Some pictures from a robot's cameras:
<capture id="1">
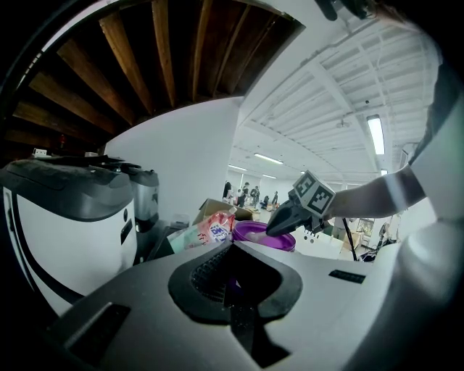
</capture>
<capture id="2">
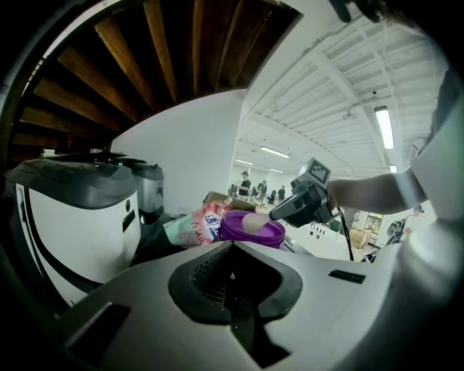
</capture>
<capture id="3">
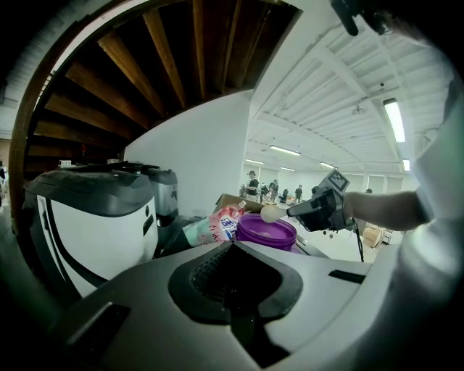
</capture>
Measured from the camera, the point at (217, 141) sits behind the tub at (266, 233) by 1.07 metres.
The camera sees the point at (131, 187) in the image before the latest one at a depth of 0.41 metres.
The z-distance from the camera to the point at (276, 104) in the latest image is 1.67 metres.
